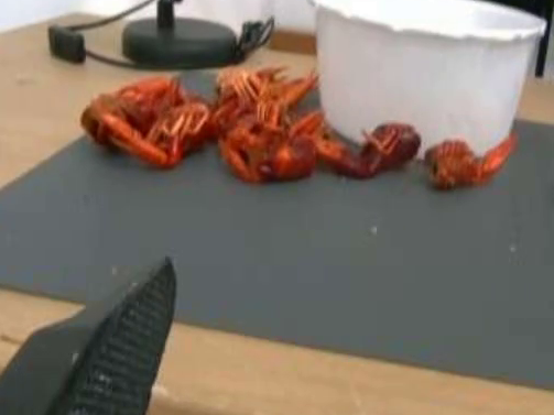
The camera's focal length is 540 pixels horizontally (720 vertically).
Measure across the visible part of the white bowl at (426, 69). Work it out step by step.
Real size ≈ 17.7 cm
Opposite edges: (318, 55), (522, 82)
Size in the image = sqrt((522 - 318)^2 + (82 - 55)^2) = 206 px
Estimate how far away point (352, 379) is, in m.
0.242
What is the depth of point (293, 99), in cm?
54.5
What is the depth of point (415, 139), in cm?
42.9
